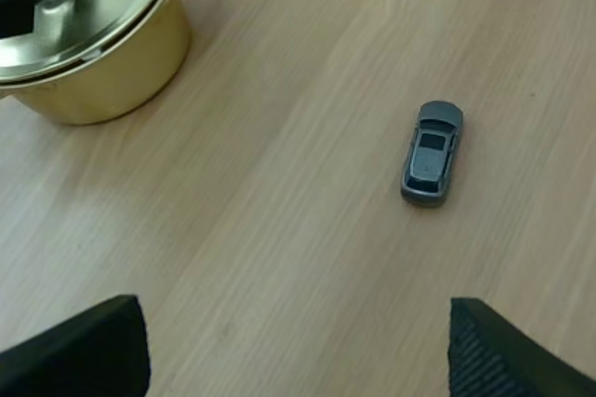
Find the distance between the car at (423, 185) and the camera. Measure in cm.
30.2 centimeters
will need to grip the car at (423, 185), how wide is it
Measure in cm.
2.4 centimeters
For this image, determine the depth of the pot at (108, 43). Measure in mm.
325 millimeters
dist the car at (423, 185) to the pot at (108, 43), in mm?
204 millimeters
